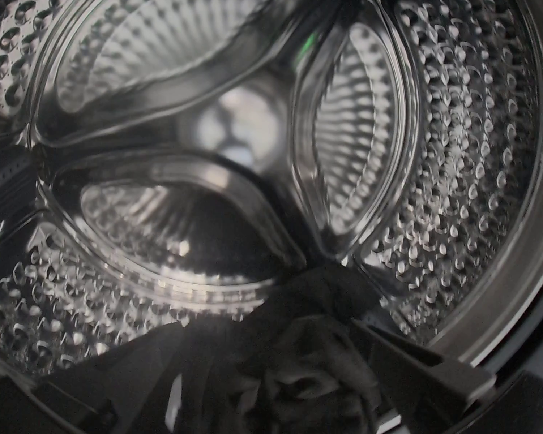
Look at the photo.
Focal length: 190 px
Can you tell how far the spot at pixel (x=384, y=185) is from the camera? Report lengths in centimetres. 27.0cm
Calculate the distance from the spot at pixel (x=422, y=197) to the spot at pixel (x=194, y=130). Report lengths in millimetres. 293mm
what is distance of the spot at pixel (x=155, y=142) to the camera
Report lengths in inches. 6.0in
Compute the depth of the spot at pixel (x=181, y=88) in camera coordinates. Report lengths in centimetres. 13.3cm
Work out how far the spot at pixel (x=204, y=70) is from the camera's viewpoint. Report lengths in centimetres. 13.0cm
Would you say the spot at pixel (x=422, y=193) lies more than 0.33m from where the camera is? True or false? False
